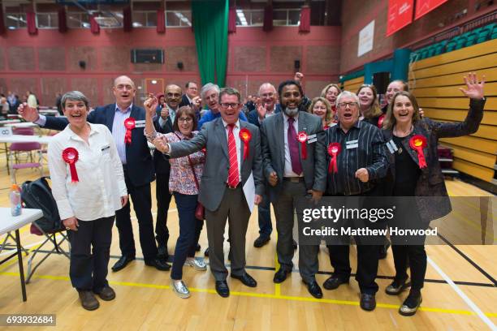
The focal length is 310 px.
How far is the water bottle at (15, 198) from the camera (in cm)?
240.8
